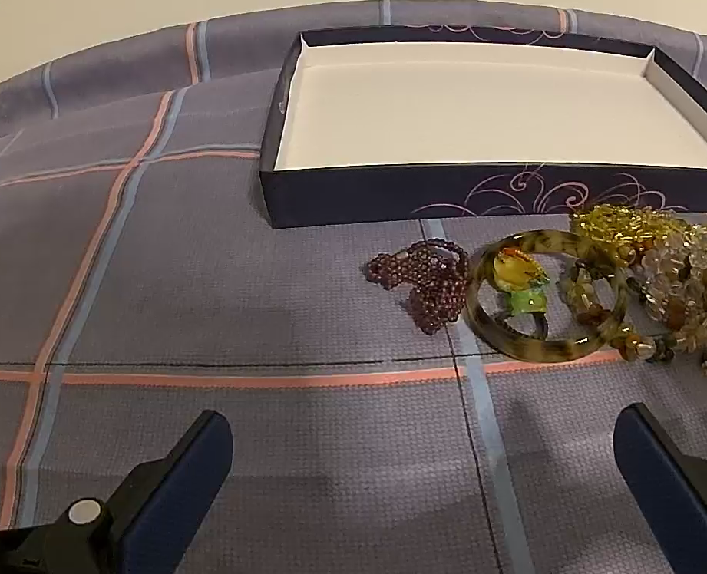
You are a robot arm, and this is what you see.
Tell which is farther away: the surface at 409,558 or the surface at 579,336. -> The surface at 579,336
How far off is the surface at 371,77 from whoever took this picture? -> 317 mm
Tell me how far into the scene the surface at 485,354 sits, measured from the camera. -> 161 mm
Range to the surface at 434,476? -> 133 mm
depth from camera for the surface at 626,387 -> 144 mm
Report the depth value at the surface at 315,403. -> 153 mm
what is distance between the surface at 626,387 and the surface at 434,476 -> 77 mm
Could you work out the distance between the surface at 579,336 and the surface at 409,558? -> 103 mm
